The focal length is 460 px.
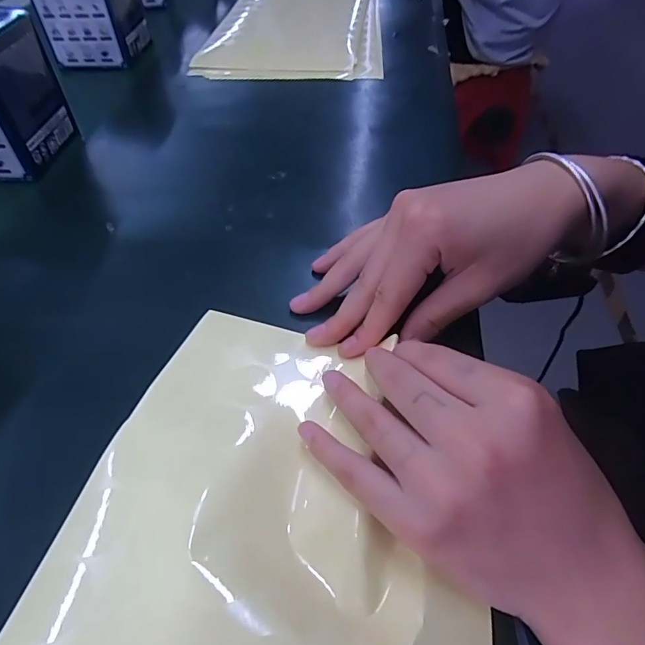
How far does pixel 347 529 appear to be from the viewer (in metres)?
0.177

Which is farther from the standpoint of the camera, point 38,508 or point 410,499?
point 38,508

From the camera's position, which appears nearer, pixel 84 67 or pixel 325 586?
pixel 325 586

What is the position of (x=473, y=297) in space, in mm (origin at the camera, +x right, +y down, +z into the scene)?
(71, -11, 221)

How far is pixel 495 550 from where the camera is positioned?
0.149m

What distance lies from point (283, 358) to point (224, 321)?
0.136ft

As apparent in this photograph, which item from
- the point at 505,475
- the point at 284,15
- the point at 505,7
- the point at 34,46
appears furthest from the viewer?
the point at 505,7

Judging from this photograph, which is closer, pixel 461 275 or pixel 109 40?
pixel 461 275

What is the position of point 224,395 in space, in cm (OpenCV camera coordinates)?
(-4.7, 3.6, 21.7)

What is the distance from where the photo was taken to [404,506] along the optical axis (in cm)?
15.5

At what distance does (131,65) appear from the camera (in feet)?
1.568

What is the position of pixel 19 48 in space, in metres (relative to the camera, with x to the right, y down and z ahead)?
(-0.214, -0.192, 0.318)

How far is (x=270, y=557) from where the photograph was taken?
16.6 centimetres

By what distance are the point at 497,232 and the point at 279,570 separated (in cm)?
16.4

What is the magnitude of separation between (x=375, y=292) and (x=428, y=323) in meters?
0.030

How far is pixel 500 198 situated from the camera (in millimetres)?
213

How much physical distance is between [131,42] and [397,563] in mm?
547

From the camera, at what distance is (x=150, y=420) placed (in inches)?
7.93

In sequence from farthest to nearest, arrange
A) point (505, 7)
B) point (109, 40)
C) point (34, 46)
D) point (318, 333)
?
point (505, 7) > point (109, 40) > point (34, 46) > point (318, 333)

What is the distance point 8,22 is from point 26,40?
0.054 ft

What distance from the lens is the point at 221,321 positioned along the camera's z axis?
25.0 cm

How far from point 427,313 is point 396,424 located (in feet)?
0.251

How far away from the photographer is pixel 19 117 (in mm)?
325
